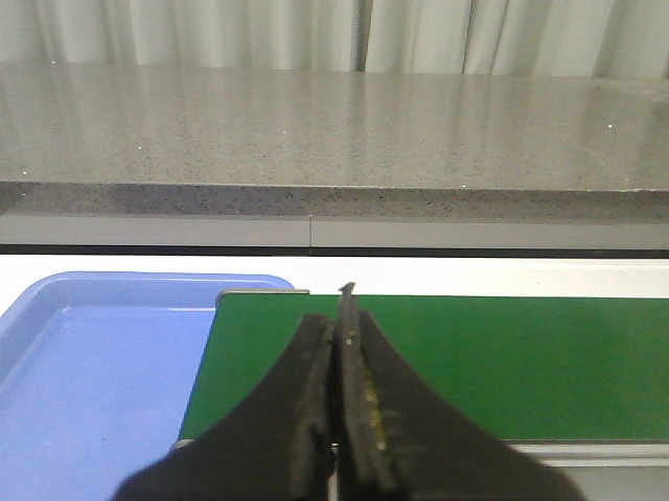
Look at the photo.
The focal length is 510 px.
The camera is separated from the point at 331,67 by 110.1 cm.
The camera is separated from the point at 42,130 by 71.9 cm.
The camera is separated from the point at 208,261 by 61.6 cm.
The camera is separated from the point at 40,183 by 57.0 cm.
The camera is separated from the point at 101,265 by 59.6 cm.
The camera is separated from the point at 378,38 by 107.1 cm.
